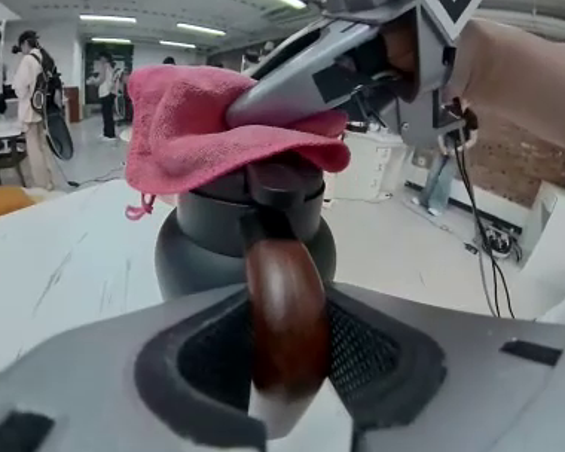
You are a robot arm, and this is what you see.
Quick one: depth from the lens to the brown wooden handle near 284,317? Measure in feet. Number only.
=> 0.3
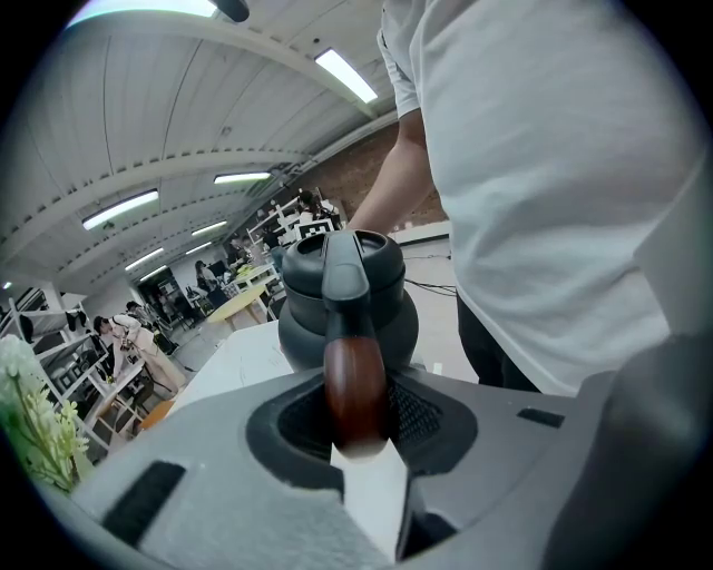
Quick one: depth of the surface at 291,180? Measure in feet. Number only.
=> 13.2
